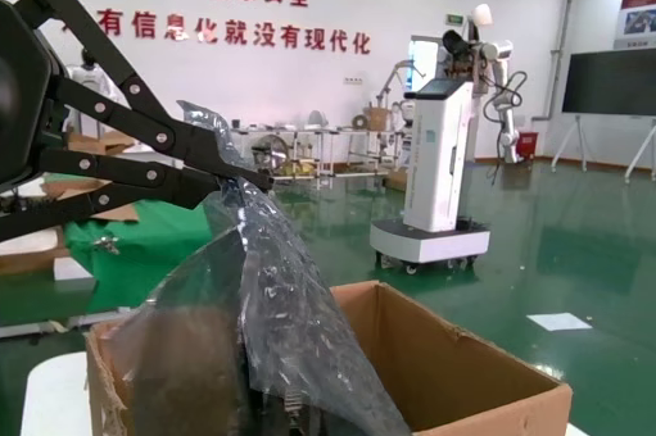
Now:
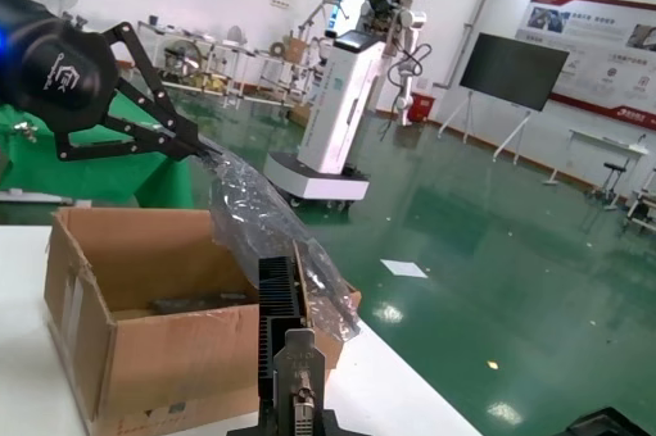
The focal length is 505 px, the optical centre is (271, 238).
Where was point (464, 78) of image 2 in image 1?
[565, 105]
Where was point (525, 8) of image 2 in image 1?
[617, 17]
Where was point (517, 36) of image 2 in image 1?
[616, 46]
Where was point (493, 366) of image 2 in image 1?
out of view
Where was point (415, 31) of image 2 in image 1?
[503, 61]
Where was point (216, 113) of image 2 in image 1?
[311, 196]
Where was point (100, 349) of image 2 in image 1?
out of view
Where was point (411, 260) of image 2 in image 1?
[564, 311]
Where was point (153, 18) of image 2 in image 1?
[235, 121]
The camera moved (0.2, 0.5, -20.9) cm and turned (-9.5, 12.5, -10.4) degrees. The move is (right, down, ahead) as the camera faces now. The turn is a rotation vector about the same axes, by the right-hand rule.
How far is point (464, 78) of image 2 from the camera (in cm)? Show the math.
In image 1: (565, 105)
Lens distortion: small
With the camera's turn undone = (565, 105) rotated by (9.5, -12.5, 10.4) degrees = (467, 74)
Disparity in y = 74 − 78 = -4 px, too small to triangulate
Depth ≈ 729.9 cm
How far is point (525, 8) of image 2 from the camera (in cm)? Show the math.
In image 1: (617, 17)
Lens distortion: small
With the camera's turn undone = (617, 17) rotated by (9.5, -12.5, 10.4) degrees = (531, 1)
Disparity in y = 1 − 8 = -7 px, too small to triangulate
Depth ≈ 685.0 cm
